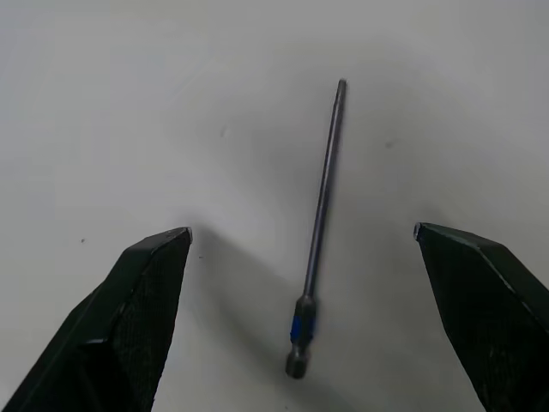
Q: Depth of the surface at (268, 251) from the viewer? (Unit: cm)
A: 11.1
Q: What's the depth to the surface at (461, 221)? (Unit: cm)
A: 10.9
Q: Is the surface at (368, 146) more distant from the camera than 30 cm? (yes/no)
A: no
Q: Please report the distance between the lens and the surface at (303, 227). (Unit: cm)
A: 11.1
